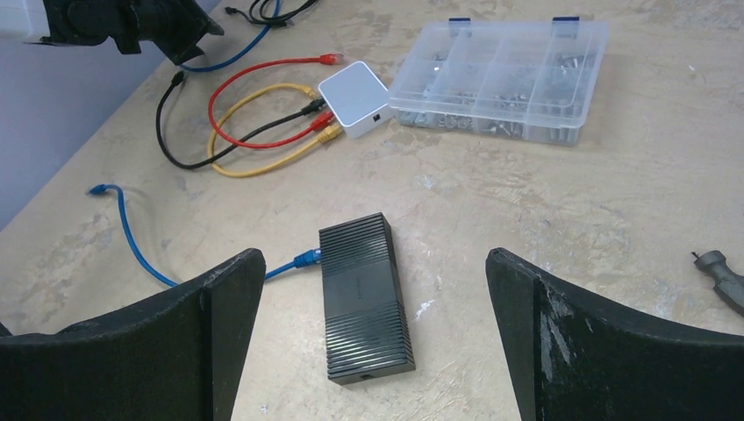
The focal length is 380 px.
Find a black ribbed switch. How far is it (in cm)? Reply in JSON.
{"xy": [368, 341], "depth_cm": 30.3}
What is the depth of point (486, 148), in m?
0.397
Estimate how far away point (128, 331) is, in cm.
7.0
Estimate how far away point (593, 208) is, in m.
0.330
